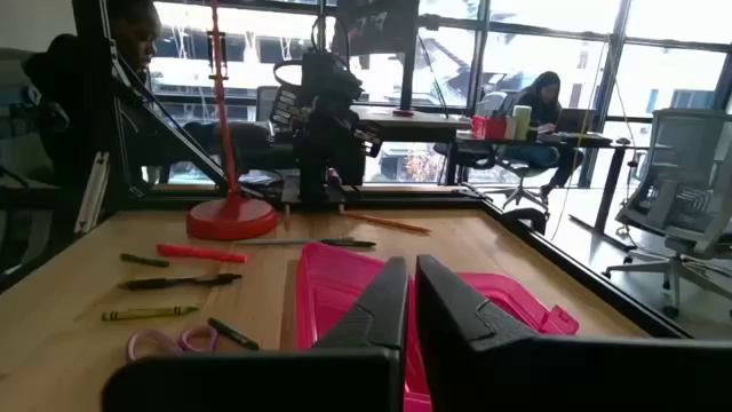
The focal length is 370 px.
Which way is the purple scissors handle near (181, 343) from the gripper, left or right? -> left
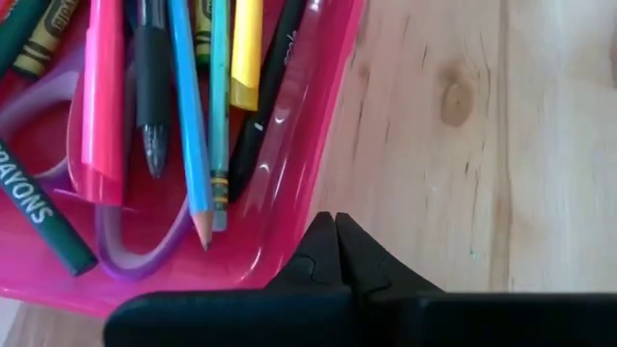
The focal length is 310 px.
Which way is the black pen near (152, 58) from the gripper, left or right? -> left
